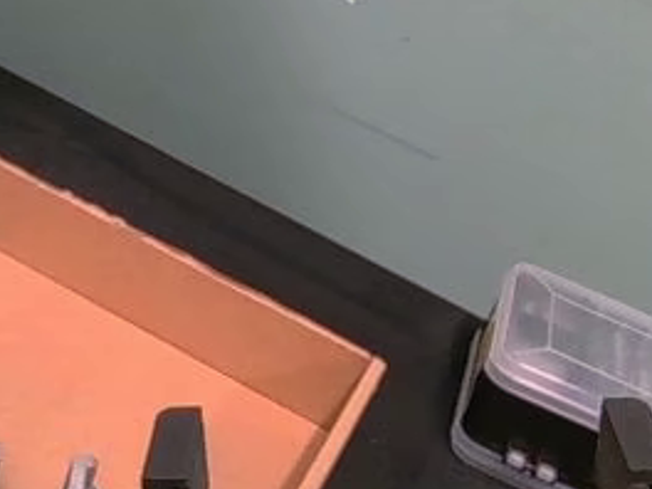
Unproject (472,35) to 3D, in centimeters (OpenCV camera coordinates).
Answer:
(11.0, -15.6, 71.5)

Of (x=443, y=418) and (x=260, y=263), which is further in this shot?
(x=260, y=263)

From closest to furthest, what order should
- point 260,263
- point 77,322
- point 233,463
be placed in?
point 233,463 < point 77,322 < point 260,263

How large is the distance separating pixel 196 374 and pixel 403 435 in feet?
0.292

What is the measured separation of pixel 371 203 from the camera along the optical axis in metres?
0.804

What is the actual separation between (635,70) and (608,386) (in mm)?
361

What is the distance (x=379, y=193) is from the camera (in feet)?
2.616

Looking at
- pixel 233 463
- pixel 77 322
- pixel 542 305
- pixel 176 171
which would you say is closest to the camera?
pixel 233 463

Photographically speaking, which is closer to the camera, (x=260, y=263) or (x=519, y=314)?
(x=519, y=314)

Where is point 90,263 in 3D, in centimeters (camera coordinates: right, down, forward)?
(-9.5, 0.7, 39.8)

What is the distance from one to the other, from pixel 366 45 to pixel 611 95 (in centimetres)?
18.9

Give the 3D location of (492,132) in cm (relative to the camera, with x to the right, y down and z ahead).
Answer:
(12.7, -8.6, 74.0)

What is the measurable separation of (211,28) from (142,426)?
500 millimetres

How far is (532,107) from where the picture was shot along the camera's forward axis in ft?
2.365

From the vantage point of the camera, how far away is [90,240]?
394 millimetres

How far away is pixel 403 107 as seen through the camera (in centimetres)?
75.8

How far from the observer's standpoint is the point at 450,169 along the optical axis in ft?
2.511

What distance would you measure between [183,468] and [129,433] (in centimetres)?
21.0

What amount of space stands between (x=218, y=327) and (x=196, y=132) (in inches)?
18.66

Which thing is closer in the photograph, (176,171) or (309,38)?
(176,171)

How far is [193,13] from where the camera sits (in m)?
0.794

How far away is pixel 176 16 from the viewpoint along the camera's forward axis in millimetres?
801

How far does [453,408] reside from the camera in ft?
1.429
